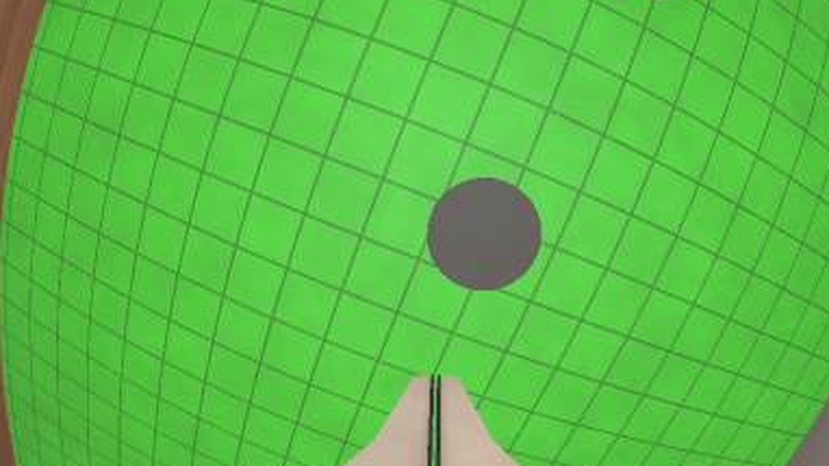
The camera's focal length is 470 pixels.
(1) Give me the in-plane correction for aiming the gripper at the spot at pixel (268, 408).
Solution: Left by 16.4cm, then down by 20.8cm
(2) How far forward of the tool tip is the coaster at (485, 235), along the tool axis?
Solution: Roughly 25.2cm
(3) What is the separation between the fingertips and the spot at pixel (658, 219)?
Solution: Roughly 31.7cm
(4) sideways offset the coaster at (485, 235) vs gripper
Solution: Right by 3.5cm
